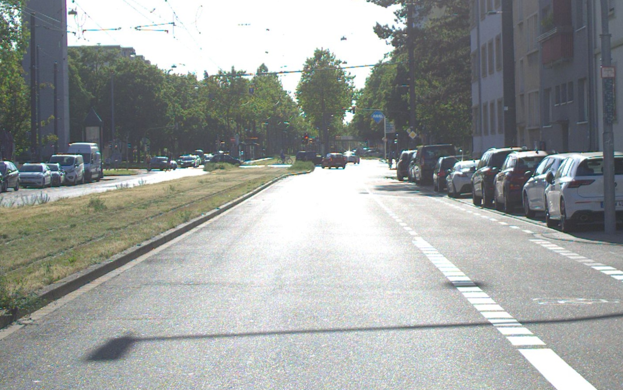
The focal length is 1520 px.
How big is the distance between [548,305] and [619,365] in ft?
14.0

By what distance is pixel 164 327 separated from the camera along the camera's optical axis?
13478 mm

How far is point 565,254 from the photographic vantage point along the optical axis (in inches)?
869

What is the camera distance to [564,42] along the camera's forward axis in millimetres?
54821

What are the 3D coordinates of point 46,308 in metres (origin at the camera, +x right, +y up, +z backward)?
(-2.49, -1.06, -14.40)

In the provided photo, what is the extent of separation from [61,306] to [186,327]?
232 centimetres

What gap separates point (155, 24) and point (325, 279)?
31451 millimetres

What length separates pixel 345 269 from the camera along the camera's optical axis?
19.8 m

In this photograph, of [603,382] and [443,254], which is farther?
[443,254]

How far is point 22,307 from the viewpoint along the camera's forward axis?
46.1 ft

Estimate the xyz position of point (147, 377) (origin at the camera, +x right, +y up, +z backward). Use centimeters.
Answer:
(-113, -124, -1052)

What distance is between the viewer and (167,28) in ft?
160

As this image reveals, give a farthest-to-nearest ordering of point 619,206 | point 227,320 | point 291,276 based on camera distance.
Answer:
point 619,206 → point 291,276 → point 227,320

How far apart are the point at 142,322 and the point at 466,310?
3134mm

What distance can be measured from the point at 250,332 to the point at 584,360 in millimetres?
3173

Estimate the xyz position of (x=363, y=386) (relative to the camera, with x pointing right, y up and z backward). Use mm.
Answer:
(341, -1246, -10021)

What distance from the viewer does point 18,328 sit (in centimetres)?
1349

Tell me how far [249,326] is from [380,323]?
1.16 meters

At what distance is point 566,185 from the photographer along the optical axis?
29.4m

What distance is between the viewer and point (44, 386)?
1008cm

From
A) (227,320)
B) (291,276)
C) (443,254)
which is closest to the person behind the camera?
(227,320)

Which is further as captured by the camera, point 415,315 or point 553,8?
point 553,8

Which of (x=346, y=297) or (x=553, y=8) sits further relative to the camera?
(x=553, y=8)
